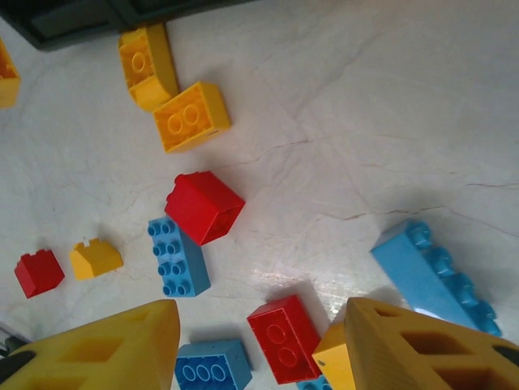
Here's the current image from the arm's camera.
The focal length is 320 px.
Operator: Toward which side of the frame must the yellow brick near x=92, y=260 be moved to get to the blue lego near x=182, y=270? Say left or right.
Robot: right
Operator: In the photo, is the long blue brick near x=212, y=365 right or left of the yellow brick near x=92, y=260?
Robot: right
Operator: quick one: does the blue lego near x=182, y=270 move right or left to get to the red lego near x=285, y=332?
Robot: right
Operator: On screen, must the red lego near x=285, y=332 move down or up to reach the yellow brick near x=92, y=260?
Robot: up
